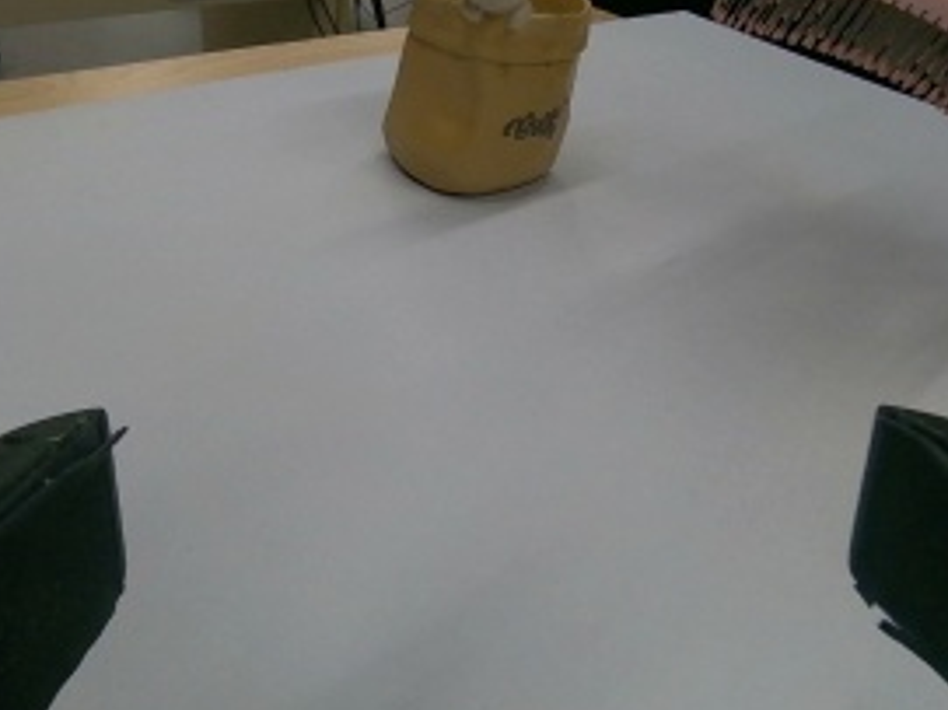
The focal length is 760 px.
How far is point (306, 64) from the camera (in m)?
0.501
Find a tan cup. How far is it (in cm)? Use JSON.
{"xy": [484, 75], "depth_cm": 30.5}
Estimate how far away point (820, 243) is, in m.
0.352
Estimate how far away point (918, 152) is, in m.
0.452
